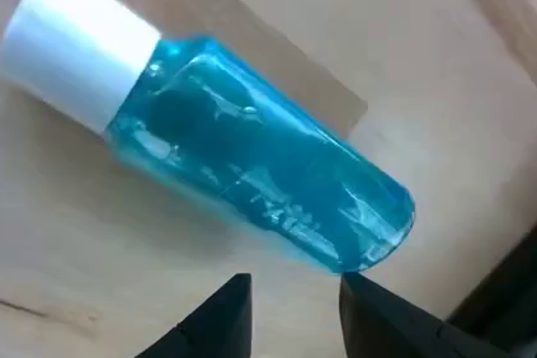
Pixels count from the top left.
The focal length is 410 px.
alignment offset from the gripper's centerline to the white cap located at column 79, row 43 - left by 1.6 inches and up by 2.4 inches
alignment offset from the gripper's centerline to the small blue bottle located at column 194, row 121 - left by 0.9 inches and up by 1.8 inches
